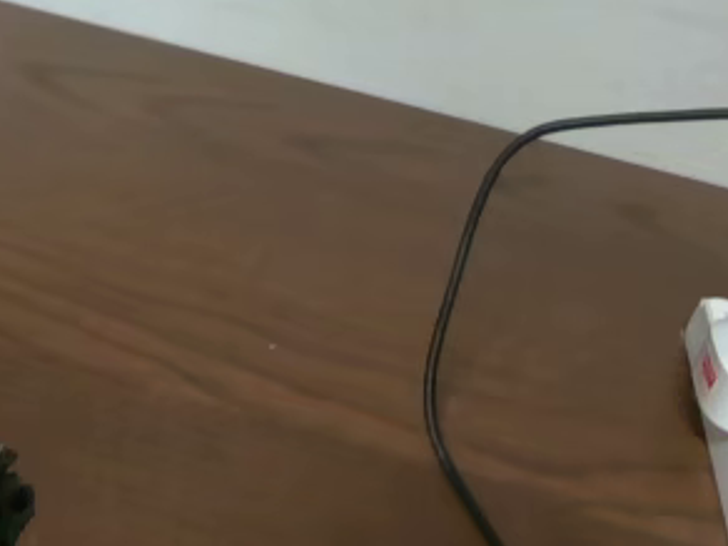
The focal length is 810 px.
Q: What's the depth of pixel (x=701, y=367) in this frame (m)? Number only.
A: 0.36
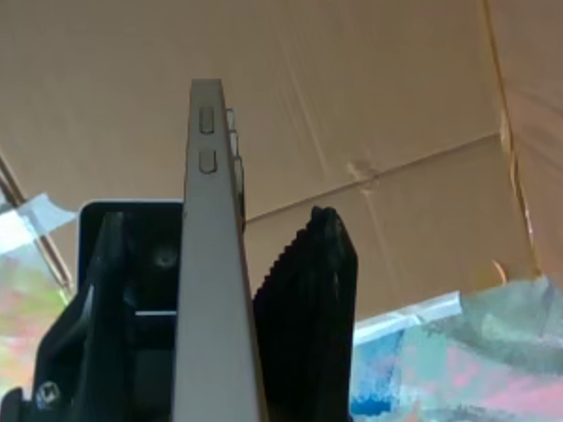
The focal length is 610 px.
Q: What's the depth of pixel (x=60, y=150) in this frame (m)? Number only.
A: 0.71
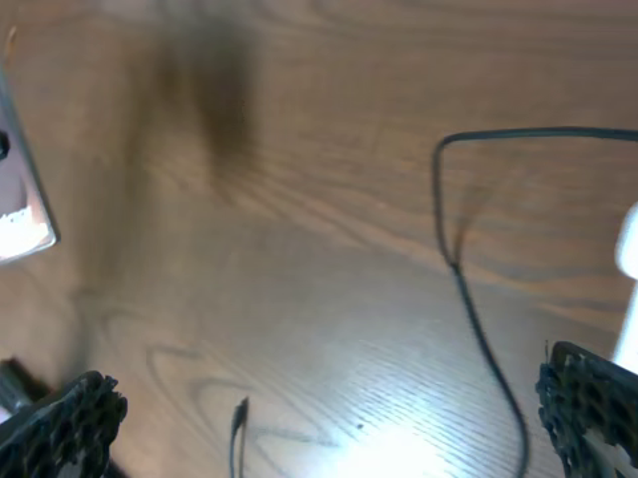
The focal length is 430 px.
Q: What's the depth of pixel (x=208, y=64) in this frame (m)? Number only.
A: 0.55
